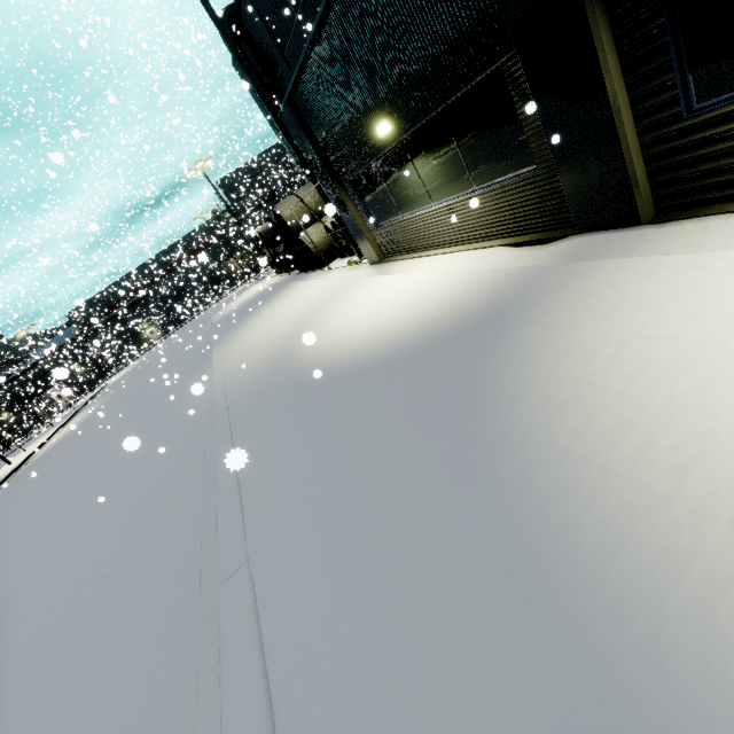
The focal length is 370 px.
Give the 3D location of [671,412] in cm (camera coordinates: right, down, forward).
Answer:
(196, 29, 236)

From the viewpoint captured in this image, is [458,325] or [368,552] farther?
[458,325]

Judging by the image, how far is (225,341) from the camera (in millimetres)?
16438

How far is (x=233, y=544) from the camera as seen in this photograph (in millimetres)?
3805

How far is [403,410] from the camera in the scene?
4082 mm

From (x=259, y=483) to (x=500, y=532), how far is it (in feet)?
10.4

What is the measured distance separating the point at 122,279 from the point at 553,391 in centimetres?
7103

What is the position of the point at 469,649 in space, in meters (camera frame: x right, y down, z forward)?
(0.54, 1.49, 1.93)

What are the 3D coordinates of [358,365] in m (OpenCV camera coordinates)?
(-0.14, -0.03, 5.81)

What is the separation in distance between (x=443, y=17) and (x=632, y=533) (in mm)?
6701

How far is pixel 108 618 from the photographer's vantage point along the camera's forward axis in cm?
456

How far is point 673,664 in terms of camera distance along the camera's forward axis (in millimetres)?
1504

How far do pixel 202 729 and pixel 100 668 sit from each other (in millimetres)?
2184

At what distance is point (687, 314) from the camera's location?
9.59 ft

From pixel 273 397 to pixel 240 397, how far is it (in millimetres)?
1622

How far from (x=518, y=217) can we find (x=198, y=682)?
746 cm

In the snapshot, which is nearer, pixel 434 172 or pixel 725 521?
pixel 725 521

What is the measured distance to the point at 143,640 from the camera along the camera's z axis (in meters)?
3.85

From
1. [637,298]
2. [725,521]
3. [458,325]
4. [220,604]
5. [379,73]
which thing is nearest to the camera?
[725,521]

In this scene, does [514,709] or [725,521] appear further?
[725,521]

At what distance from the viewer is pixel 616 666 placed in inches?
62.6

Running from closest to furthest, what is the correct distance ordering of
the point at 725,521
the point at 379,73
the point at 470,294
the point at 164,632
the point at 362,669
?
the point at 725,521
the point at 362,669
the point at 164,632
the point at 470,294
the point at 379,73

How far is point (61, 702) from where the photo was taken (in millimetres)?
3812
